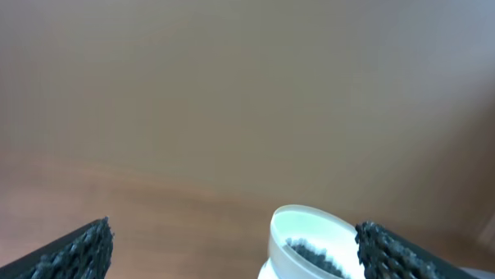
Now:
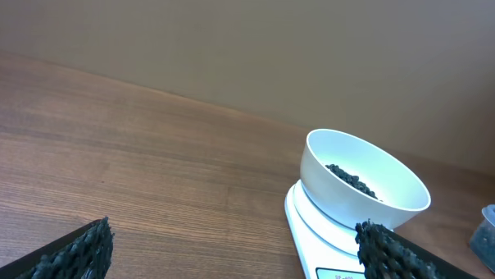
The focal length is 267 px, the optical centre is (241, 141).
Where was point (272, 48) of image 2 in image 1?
[239, 132]
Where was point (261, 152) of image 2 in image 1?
[233, 232]
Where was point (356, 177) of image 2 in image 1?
[324, 251]
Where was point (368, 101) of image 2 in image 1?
[331, 173]
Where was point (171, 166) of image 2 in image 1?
[141, 258]
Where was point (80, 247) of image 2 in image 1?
on the gripper
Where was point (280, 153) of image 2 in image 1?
[252, 232]
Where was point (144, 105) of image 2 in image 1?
[117, 192]
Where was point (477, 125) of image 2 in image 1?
[431, 188]
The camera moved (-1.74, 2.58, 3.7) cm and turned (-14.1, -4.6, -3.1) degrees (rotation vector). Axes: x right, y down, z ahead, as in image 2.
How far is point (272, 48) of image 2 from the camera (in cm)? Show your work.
Match in image 1: (239, 132)
Lens distortion: small
Corrected for the turn = (239, 132) rotated by (14.1, 4.6, 3.1) degrees = (263, 65)
Parallax in y = 65 - 48 = 17 px
Pixels from centre = 65 - 141 = -76 px
Depth = (focal length × move down - pixels from centre × move ahead) / parallax = (267 × 2.58 - (-76) × 3.7) / 17 = (688.86 - (-281.2)) / 17 = 970.06 / 17 = 57.1 cm
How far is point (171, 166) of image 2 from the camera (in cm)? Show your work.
Match in image 1: (141, 258)
Lens distortion: small
Corrected for the turn = (141, 258) rotated by (14.1, 4.6, 3.1) degrees = (167, 180)
Parallax in y = 180 - 166 = 14 px
Pixels from centre = 180 - 141 = 39 px
Depth = (focal length × move down - pixels from centre × move ahead) / parallax = (267 × 2.58 - 39 × 3.7) / 14 = (688.86 - 144.3) / 14 = 544.56 / 14 = 38.9 cm
